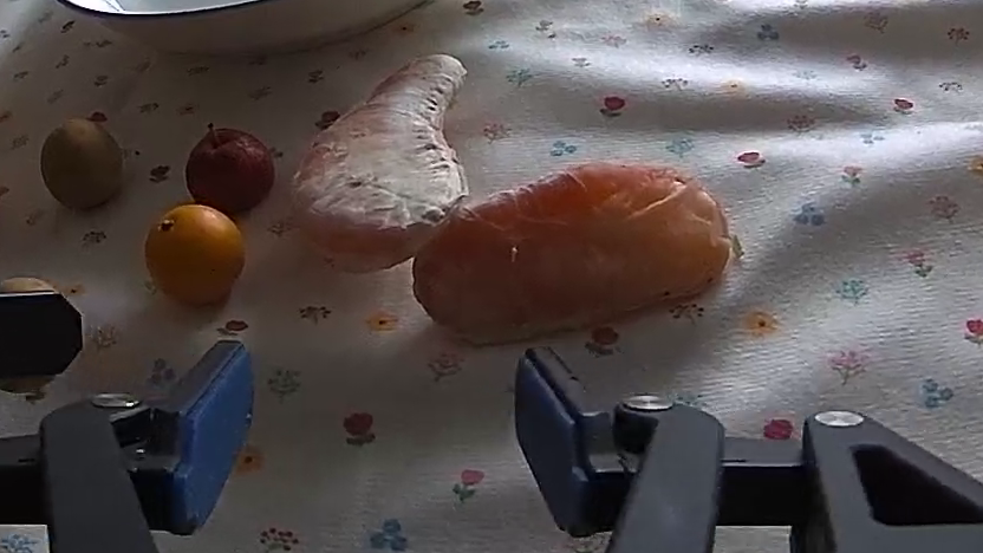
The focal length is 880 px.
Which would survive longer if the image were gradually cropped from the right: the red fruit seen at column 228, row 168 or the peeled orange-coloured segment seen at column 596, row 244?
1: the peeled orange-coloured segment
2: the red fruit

2: the red fruit

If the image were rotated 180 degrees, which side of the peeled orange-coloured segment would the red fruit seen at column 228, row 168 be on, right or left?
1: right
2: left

1: right

